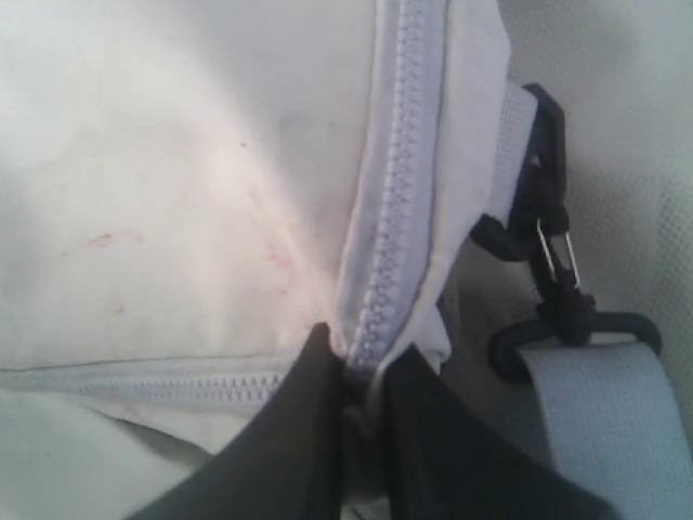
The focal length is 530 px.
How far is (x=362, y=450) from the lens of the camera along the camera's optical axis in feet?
0.296

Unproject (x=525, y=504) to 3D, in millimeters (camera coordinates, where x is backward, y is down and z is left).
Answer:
(-53, 26, -18)

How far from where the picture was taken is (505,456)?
0.059 metres

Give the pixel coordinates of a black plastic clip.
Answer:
(544, 134)

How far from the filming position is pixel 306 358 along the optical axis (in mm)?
87

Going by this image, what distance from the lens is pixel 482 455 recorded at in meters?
0.059

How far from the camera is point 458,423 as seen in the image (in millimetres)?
66

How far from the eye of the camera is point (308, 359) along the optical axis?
8.7 cm

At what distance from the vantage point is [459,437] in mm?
63

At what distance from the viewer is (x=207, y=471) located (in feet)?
0.195
